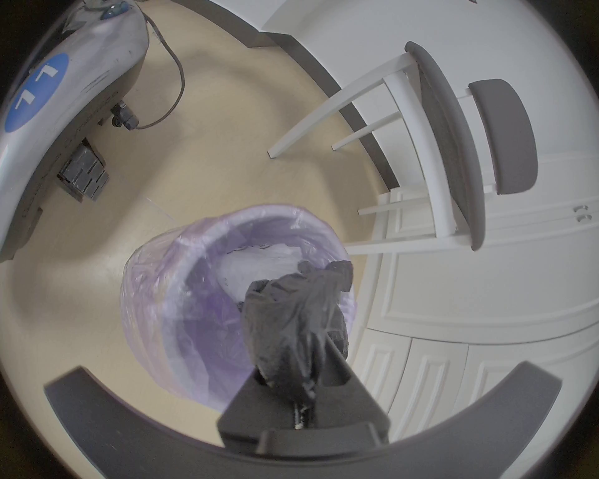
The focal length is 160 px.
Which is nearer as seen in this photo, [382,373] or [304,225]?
[304,225]

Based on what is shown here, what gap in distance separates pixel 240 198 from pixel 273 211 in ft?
0.88

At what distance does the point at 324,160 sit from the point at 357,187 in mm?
254

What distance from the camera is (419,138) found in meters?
0.20

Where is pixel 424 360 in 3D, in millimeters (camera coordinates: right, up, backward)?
(379, -365, -341)

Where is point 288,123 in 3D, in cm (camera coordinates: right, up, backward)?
(-4.0, 42.3, -50.7)

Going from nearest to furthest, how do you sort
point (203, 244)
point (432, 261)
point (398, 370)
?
point (203, 244) < point (398, 370) < point (432, 261)

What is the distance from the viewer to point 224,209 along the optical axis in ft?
1.14

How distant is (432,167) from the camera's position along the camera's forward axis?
0.21 metres

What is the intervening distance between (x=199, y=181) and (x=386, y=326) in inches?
28.29

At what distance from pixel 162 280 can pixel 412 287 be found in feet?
2.25

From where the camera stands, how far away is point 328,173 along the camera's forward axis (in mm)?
623

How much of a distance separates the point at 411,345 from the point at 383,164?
1.05 meters

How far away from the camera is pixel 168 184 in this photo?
0.27m

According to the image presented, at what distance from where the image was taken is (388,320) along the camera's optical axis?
1.666 feet

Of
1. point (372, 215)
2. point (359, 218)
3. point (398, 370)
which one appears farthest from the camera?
point (372, 215)

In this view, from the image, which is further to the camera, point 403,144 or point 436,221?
point 403,144

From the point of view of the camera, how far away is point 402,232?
2.234 feet

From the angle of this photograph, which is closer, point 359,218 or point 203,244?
point 203,244

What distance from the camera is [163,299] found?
0.277ft

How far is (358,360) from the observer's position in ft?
1.61

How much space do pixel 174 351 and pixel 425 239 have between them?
0.40 meters

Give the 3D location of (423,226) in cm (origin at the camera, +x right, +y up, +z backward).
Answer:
(55.4, 6.2, -61.1)
